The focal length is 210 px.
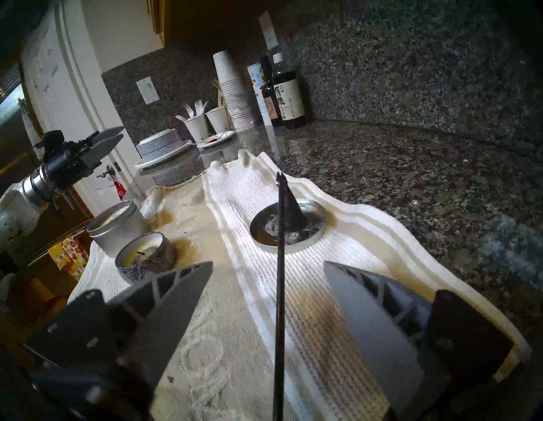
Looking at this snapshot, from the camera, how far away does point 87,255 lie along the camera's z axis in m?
1.579

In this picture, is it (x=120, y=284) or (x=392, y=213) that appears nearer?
(x=392, y=213)

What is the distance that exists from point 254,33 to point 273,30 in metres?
0.135

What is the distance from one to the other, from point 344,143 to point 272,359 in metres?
0.376

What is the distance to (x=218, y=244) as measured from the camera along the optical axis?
231mm

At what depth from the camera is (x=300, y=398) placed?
9.6 cm

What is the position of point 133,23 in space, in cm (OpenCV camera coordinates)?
(-60.6, -83.3, 70.7)

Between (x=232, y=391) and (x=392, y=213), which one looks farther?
(x=392, y=213)

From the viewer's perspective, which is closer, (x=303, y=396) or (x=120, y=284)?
(x=303, y=396)

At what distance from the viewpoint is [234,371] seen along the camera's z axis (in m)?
0.117

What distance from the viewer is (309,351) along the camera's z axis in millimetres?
116

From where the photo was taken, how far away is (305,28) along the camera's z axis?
0.452m

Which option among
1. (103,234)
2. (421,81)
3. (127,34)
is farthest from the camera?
(127,34)

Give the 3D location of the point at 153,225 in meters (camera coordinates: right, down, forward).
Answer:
(-0.188, 0.028, 0.327)

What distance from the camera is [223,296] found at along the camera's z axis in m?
0.167

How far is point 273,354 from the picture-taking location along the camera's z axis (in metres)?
0.122

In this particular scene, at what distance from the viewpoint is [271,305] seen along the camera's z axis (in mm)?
150

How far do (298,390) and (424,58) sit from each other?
0.450m

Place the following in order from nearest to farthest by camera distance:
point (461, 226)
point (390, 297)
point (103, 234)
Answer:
point (390, 297), point (461, 226), point (103, 234)

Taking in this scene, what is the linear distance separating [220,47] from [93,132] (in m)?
0.803

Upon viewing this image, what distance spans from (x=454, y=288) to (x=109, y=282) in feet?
1.119

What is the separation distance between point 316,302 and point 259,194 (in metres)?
0.193

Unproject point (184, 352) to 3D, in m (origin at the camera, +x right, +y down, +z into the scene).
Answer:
(-0.059, 0.102, 0.133)
